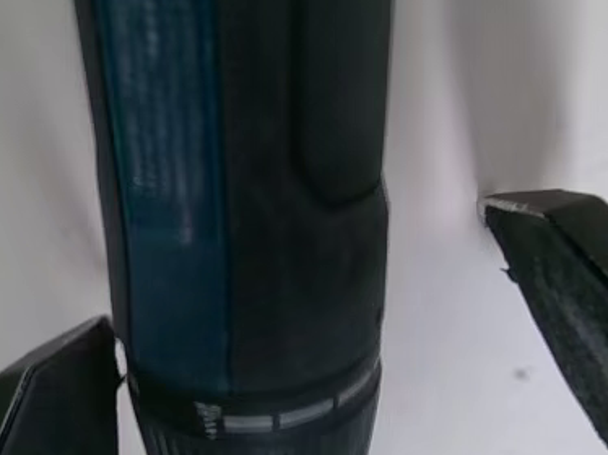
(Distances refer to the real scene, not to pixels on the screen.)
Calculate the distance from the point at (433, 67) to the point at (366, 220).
About 2.9 centimetres.

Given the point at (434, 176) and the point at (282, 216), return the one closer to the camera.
The point at (282, 216).

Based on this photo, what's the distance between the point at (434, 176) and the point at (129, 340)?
About 5.2 centimetres.

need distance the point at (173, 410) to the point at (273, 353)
About 1.7 centimetres.

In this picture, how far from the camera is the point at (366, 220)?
About 7.9 centimetres.

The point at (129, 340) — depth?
About 8.3 centimetres.

